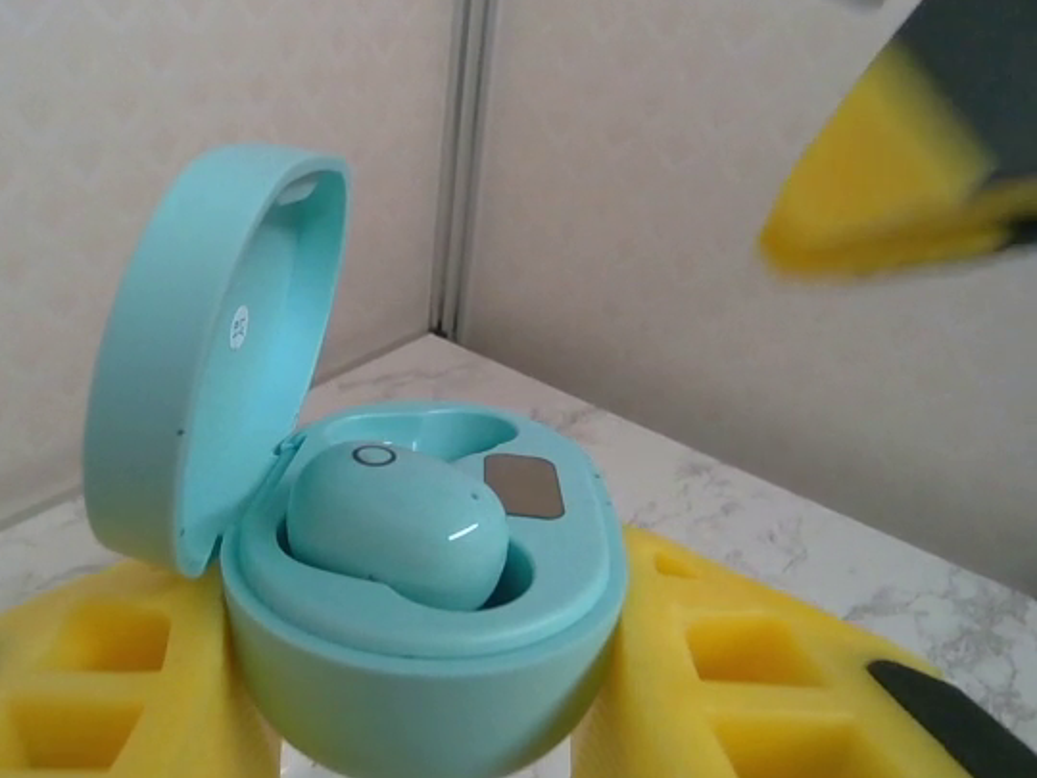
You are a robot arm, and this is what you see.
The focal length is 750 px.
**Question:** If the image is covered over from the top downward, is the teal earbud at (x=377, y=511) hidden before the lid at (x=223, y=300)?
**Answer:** no

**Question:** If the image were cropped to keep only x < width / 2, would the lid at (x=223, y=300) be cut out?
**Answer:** no

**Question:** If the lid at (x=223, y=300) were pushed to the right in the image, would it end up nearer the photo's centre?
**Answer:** yes

